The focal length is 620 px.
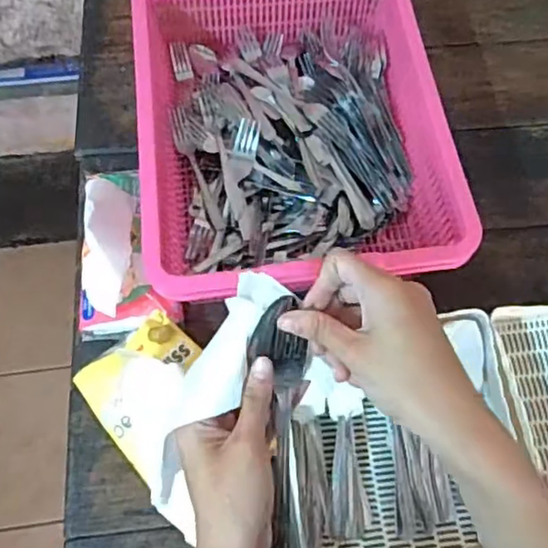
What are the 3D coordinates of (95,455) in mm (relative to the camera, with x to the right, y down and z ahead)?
(-171, 172, 612)

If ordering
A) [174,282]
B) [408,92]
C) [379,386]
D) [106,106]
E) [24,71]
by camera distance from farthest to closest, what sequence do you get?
1. [24,71]
2. [106,106]
3. [408,92]
4. [174,282]
5. [379,386]

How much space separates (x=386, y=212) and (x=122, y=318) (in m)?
0.298

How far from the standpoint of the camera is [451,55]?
2.633ft

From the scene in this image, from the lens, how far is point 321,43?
2.383 feet

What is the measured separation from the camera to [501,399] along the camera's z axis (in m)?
0.600

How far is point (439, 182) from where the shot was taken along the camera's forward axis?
2.047 ft

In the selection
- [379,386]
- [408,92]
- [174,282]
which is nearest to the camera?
[379,386]

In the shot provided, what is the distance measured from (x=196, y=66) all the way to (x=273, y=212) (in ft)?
0.708

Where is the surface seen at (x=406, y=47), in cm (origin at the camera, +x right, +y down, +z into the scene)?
(14.5, -24.8, 66.1)

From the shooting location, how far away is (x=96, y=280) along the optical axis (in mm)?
595

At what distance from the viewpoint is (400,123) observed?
0.683 meters

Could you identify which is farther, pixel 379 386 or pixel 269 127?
pixel 269 127

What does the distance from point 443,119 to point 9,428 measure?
1084mm

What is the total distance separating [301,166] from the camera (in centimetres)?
67.2

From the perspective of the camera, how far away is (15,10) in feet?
4.032

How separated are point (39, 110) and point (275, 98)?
92.7 centimetres

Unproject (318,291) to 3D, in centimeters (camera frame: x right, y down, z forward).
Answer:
(2.5, 1.0, 35.5)

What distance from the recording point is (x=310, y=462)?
1.961ft

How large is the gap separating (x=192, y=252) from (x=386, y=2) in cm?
37.0

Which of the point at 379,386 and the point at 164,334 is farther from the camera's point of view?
the point at 164,334

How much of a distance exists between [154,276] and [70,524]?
0.796ft
